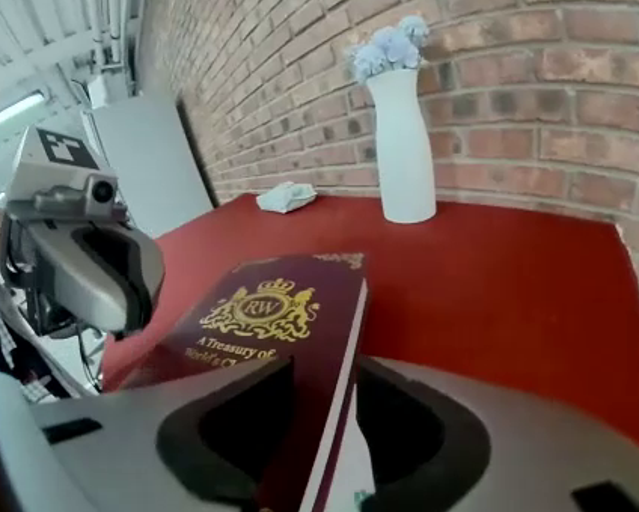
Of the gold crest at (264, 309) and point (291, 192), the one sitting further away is point (291, 192).
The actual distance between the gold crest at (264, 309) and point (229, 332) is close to 2.8 centimeters.
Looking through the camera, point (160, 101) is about 102.7 centimeters away.
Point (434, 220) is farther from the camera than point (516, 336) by 20.1 centimeters.
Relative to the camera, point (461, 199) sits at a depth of 38.1 centimeters.
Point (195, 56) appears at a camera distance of 79.2 centimeters.
